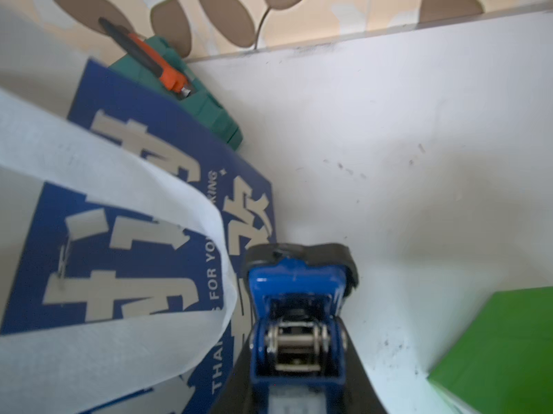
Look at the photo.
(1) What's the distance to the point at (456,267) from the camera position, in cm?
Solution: 21.9
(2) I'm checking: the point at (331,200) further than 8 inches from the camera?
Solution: yep
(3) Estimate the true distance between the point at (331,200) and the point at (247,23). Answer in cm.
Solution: 31.3
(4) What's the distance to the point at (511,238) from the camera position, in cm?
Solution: 21.6
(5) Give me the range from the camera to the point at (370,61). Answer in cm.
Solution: 34.1
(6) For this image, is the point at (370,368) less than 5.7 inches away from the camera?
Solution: nope
